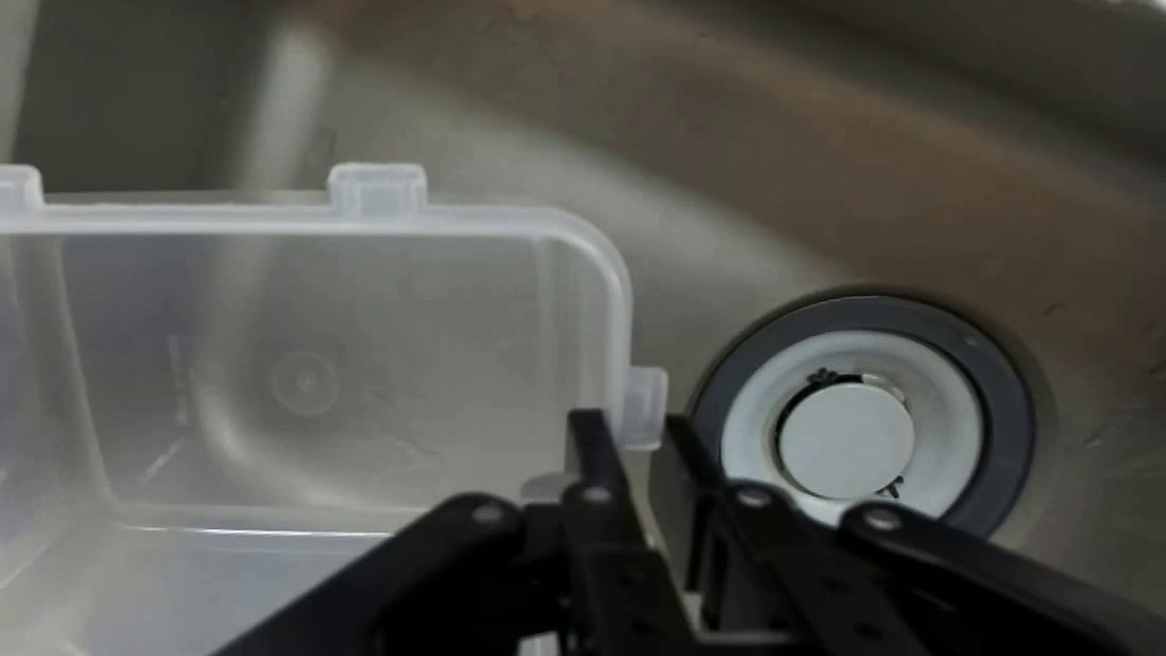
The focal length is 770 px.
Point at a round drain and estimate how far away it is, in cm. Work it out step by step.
Position in the image: (863, 405)
Opposite edges: (696, 401), (1032, 421)
Apparent span = √((1032 - 696)² + (421 - 401)²) = 337 px
Physical span ≈ 18.1 cm
Distance from the camera = focal length × physical span / apparent span = 770 × 18.1 / 337 = 41.4 cm
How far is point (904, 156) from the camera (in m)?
0.374
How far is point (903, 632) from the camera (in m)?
0.089
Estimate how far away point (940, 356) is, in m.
0.428
